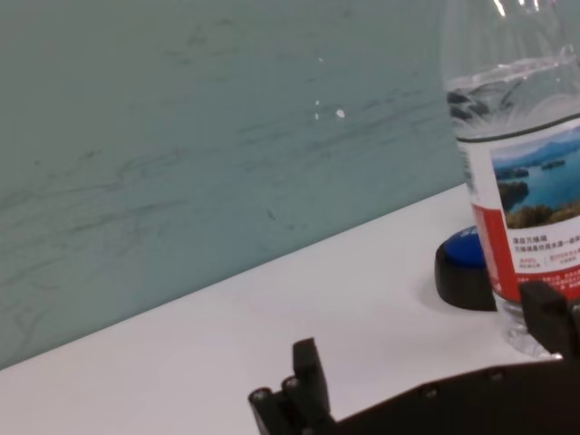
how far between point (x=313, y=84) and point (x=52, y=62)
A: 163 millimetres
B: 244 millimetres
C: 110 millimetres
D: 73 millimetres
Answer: B
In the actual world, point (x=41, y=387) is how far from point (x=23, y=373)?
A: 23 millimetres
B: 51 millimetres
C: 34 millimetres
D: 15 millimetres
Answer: B
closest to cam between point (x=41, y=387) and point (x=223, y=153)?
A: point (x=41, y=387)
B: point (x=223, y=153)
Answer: A
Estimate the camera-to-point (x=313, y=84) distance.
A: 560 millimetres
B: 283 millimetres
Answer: A
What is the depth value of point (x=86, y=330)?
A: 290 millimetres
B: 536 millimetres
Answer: B
